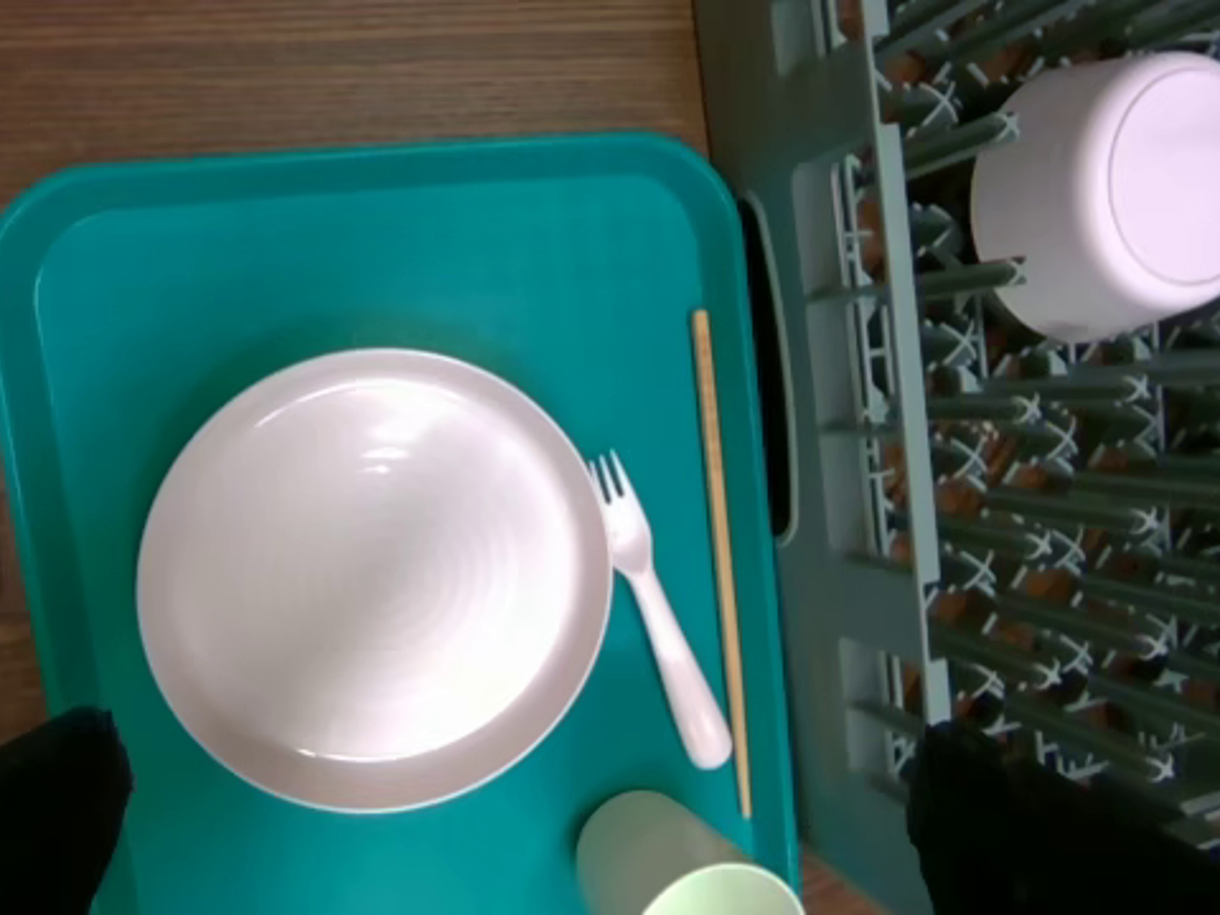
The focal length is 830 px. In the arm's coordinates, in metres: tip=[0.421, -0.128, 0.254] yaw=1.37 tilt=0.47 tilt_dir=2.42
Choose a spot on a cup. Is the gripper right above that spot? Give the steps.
Cup: pixel (662, 867)
Going straight down, the gripper lands at: (366, 508)
Gap right in the image: about 0.105 m
Gap up in the image: about -0.129 m
Image right, in the arm's axes = (cos(yaw), sin(yaw)) = (cos(1.37), sin(1.37)) = (0.199, 0.980)
Image up, in the arm's axes = (-sin(yaw), cos(yaw)) = (-0.980, 0.199)
Move = gap right * image right + gap up * image up = 0.105 * (0.199, 0.980) + (-0.129) * (-0.980, 0.199) = (0.147, 0.077) m
New position = tip + move = (0.421, -0.128) + (0.147, 0.077) = (0.568, -0.051) m
Length of the move = sqrt(0.147^2 + 0.077^2) = 0.166 m
Lined up (within 0.02 m)? 0.166 >= 0.02, so no
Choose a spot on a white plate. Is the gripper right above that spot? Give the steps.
White plate: pixel (379, 575)
Going straight down, the gripper lands at: (366, 508)
Gap right in the image: about 0.006 m
Gap up in the image: about -0.028 m
Image right, in the arm's axes = (cos(yaw), sin(yaw)) = (cos(1.37), sin(1.37)) = (0.199, 0.980)
Image up, in the arm's axes = (-sin(yaw), cos(yaw)) = (-0.980, 0.199)
Move = gap right * image right + gap up * image up = 0.006 * (0.199, 0.980) + (-0.028) * (-0.980, 0.199) = (0.029, 0.000) m
New position = tip + move = (0.421, -0.128) + (0.029, 0.000) = (0.450, -0.128) m
Length of the move = sqrt(0.029^2 + 0.000^2) = 0.029 m
Lined up (within 0.02 m)? 0.029 >= 0.02, so no
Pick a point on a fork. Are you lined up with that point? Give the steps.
Fork: pixel (690, 697)
Going straight down, the gripper lands at: (366, 508)
Gap right in the image: about 0.144 m
Gap up in the image: about -0.088 m
Image right, in the arm's axes = (cos(yaw), sin(yaw)) = (cos(1.37), sin(1.37)) = (0.199, 0.980)
Image up, in the arm's axes = (-sin(yaw), cos(yaw)) = (-0.980, 0.199)
Move = gap right * image right + gap up * image up = 0.144 * (0.199, 0.980) + (-0.088) * (-0.980, 0.199) = (0.115, 0.124) m
New position = tip + move = (0.421, -0.128) + (0.115, 0.124) = (0.536, -0.004) m
Length of the move = sqrt(0.115^2 + 0.124^2) = 0.169 m
Lined up (within 0.02 m)? 0.169 >= 0.02, so no
